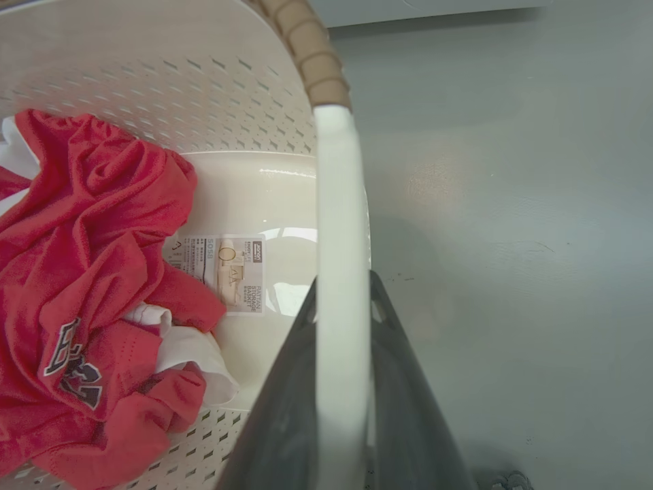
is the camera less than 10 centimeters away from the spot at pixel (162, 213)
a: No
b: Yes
a
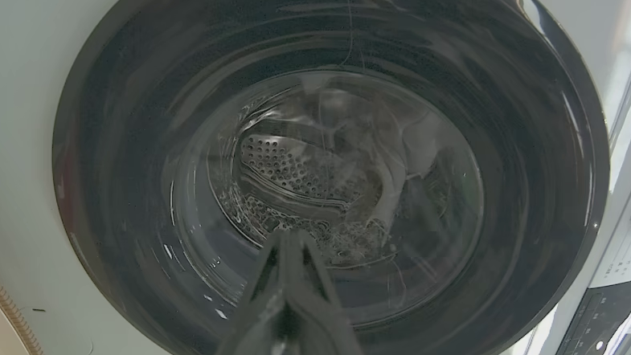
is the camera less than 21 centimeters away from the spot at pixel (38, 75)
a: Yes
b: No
b
